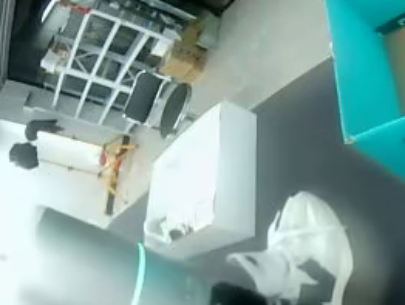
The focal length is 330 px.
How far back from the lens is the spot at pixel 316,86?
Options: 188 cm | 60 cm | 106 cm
60 cm

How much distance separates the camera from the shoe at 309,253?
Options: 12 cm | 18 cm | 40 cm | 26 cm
40 cm

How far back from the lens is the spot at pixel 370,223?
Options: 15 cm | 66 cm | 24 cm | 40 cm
40 cm

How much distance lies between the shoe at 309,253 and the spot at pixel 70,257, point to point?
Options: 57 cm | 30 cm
30 cm

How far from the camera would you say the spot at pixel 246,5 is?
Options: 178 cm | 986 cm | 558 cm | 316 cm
316 cm

